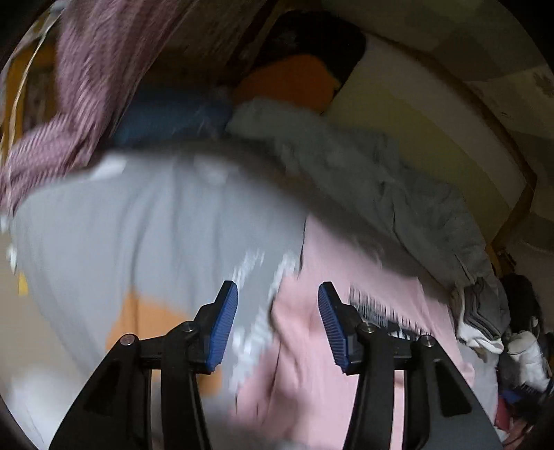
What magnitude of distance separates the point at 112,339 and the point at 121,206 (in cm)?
17.6

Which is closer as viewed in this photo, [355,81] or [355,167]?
[355,167]

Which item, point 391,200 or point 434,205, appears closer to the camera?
point 391,200

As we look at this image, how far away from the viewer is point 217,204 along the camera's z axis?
1.112ft

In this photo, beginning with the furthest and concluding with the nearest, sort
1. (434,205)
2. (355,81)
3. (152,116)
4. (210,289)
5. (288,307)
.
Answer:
(355,81), (434,205), (152,116), (288,307), (210,289)

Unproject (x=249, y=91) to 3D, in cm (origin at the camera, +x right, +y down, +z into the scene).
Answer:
(-11.9, -63.0, 80.7)

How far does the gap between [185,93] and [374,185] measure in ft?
2.42

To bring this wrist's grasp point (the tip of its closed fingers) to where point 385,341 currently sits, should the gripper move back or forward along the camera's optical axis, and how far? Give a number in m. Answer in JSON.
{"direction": "back", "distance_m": 0.066}

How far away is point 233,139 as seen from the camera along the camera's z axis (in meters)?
0.65

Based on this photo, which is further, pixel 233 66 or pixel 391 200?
pixel 233 66

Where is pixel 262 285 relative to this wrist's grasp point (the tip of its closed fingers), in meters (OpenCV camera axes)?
(-0.016, 0.031, 0.123)

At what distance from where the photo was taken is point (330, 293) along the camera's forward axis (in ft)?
0.35

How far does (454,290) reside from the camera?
19.71 inches

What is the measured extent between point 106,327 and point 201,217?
0.660 feet

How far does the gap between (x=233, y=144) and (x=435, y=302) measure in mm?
735

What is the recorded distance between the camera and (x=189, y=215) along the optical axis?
28.3 centimetres

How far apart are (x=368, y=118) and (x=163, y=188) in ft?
3.49

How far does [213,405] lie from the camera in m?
0.13

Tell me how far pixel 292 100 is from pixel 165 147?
0.67 metres

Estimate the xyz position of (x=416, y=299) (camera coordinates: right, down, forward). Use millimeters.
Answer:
(322, 156, 393)

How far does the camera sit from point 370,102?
2.927ft

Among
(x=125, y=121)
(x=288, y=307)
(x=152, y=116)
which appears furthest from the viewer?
(x=152, y=116)

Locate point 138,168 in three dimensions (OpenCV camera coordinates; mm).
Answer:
(-238, -110, 302)

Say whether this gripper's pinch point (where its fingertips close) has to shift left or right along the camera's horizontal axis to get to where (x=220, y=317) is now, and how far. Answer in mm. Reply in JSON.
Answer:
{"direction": "left", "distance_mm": 24}

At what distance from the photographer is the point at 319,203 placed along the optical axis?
1.817 feet

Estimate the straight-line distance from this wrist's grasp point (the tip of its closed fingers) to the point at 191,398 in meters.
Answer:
0.09

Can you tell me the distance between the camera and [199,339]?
0.07m
